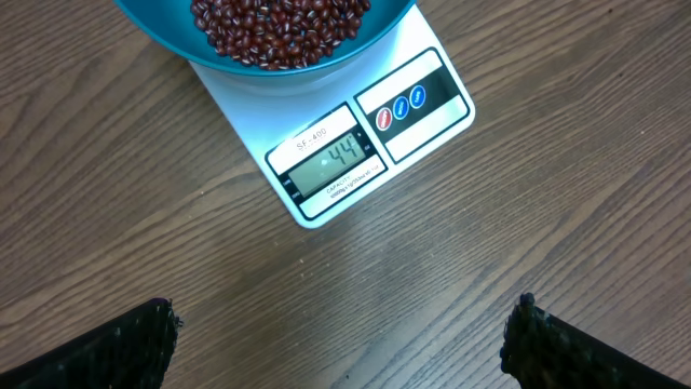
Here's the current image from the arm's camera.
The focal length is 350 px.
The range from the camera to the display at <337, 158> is 246 millimeters.
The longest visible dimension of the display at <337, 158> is 53 millimeters.
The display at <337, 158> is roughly 20 millimeters across.
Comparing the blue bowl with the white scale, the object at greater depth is the white scale.
